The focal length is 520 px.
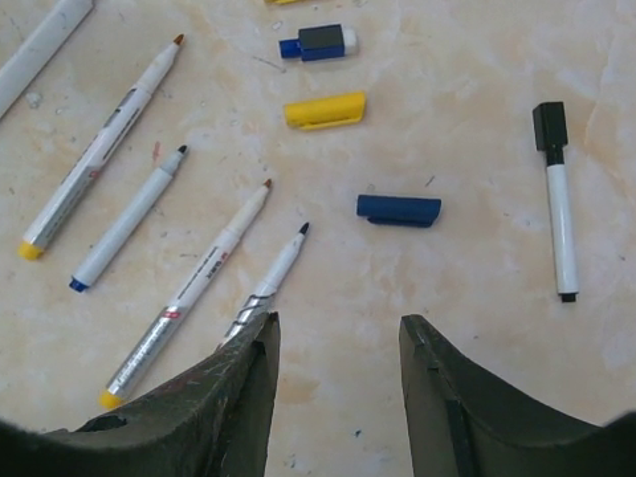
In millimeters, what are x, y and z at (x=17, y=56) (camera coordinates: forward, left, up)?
(266, 147, 89)

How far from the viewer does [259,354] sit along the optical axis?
0.116m

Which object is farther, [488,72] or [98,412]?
[488,72]

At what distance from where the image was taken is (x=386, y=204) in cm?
25.8

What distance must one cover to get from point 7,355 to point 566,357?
27.7cm

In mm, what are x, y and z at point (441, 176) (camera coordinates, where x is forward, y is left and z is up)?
(270, -65, 32)

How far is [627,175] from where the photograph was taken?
10.65 inches

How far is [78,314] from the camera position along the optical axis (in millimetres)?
259

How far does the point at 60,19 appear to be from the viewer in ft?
0.889

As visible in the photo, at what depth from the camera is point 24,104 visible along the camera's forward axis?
27.4cm

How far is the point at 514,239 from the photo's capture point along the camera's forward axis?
265 millimetres

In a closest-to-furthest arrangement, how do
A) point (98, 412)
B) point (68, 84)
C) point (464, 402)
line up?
1. point (464, 402)
2. point (98, 412)
3. point (68, 84)

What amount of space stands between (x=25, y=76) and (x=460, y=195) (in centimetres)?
22.8

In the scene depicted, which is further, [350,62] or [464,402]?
[350,62]

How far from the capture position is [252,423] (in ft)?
0.349

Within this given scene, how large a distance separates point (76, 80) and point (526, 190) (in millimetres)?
241

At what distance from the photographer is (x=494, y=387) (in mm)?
91

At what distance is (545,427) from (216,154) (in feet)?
0.749

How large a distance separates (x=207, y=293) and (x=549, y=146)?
19.0cm

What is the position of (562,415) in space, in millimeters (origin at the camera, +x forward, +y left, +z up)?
(78, -38, -28)

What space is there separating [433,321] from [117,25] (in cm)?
22.5

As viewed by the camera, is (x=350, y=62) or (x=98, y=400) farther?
(x=350, y=62)

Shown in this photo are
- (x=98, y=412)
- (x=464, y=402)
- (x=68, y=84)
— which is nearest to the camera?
(x=464, y=402)
